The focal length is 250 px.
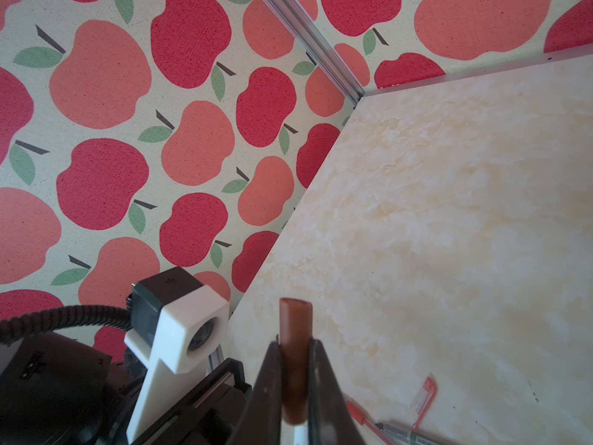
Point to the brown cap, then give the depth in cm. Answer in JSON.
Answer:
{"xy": [294, 338], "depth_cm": 9.1}

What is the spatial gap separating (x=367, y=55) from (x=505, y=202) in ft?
1.472

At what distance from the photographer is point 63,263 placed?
1.706 feet

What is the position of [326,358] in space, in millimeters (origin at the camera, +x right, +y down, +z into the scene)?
(10, 41, 83)

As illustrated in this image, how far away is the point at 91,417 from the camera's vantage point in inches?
6.82

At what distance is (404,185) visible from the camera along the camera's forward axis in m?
0.422

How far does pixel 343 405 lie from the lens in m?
0.066

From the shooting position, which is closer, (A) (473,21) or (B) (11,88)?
(A) (473,21)

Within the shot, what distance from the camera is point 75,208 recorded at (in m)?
0.501

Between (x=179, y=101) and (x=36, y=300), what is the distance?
1.613ft

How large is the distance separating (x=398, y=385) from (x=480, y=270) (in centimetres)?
15.8

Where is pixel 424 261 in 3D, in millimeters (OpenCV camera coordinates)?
(174, 49, 342)

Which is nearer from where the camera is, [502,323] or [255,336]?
[502,323]

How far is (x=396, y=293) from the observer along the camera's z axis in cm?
35.3

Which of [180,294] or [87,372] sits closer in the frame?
[180,294]

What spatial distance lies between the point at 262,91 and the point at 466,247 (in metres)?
0.532

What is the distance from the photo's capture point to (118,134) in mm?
499

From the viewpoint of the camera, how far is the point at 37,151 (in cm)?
45.1
